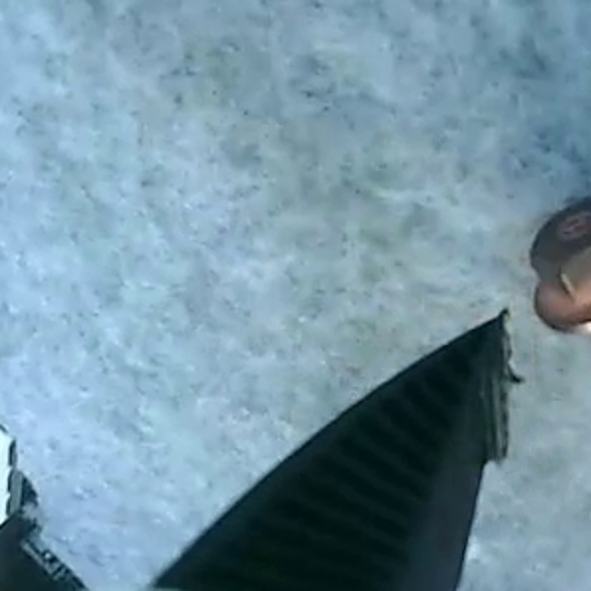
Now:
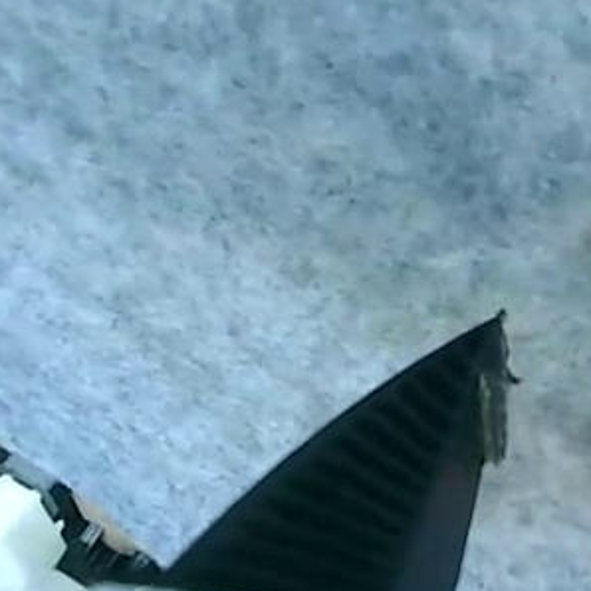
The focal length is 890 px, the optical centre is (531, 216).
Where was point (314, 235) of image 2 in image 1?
[274, 128]
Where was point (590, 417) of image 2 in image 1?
hidden
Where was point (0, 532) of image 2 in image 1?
out of view
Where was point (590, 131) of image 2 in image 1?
[573, 134]
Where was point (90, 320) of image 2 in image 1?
out of view
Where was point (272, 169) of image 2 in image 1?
[262, 54]
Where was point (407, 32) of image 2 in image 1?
out of view
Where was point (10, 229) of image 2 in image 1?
out of view
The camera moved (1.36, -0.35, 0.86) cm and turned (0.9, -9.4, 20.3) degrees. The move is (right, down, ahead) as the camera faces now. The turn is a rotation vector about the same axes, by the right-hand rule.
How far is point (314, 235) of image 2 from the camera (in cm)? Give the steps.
Match in image 1: (274, 128)
Lens distortion: small
Without the rotation = (274, 128) rotated by (-0.9, 9.4, -20.3) degrees = (412, 211)
Parallax in x = 412 - 314 = 98 px
Pixels from centre = 412 - 531 = -119 px
Depth = (focal length × move right - pixels from centre × move ahead) / parallax = (890 × 1.36 - (-119) × 0.86) / 98 = (1210.4 - (-102.34)) / 98 = 1312.74 / 98 = 13.4 cm
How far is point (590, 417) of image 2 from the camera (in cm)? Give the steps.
Match in image 1: hidden, so can't triangulate
Estimated depth ≈ 14.0 cm
